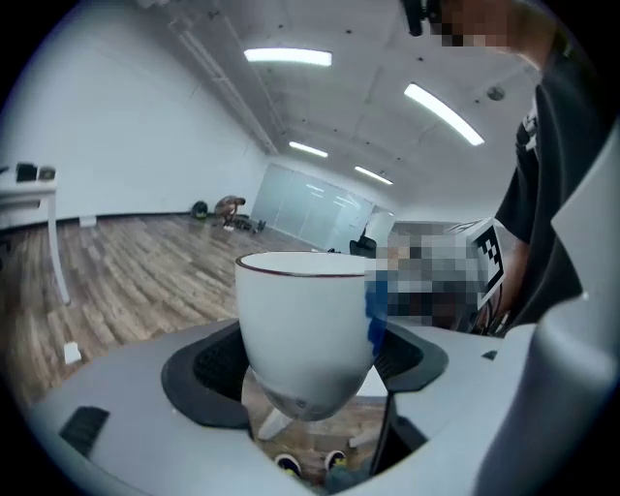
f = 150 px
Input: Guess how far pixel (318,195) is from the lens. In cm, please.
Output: 520.2 centimeters.
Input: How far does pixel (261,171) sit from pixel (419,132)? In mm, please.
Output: 5098 millimeters.
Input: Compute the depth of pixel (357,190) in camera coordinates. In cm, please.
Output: 508.4 centimeters.
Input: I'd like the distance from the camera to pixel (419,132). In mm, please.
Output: 2325 millimeters.
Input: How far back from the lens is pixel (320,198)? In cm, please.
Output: 521.6 centimeters.
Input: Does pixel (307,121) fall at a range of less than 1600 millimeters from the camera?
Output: Nope.
